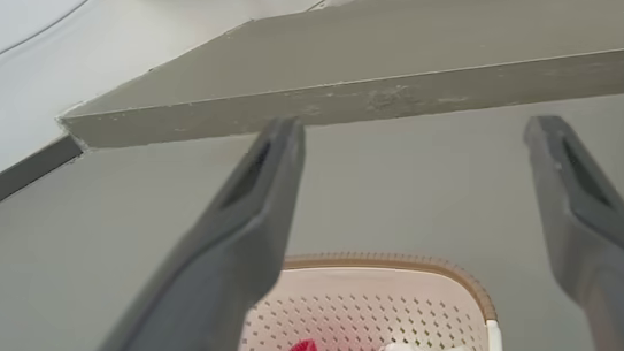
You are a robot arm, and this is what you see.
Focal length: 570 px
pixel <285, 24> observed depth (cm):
100.4
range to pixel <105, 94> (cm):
102.5
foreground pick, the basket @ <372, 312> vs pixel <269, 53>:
basket @ <372, 312>
